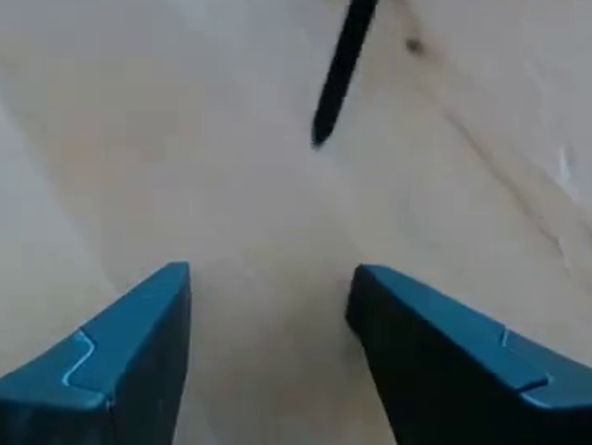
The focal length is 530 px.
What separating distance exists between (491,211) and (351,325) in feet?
0.13

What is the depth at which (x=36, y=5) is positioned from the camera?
0.405ft

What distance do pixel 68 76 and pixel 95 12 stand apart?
0.02 metres

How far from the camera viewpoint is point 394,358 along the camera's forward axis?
92 mm

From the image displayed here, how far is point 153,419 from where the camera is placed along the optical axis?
71mm

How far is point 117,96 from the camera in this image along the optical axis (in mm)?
120

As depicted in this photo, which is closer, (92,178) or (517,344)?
(517,344)

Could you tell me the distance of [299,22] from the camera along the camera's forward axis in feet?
0.41

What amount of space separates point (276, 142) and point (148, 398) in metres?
0.07

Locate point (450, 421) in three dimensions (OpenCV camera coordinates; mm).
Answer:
(20, 27, 76)

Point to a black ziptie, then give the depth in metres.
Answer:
[353,22], 0.127 metres

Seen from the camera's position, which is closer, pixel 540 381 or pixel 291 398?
pixel 540 381

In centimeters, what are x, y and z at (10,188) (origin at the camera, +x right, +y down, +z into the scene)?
(-6.5, -0.8, 11.4)

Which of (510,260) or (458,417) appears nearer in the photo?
(458,417)

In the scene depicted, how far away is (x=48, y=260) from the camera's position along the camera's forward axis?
112mm

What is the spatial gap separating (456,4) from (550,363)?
0.301 feet

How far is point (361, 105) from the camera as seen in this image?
123 millimetres

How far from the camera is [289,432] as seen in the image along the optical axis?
4.27 inches
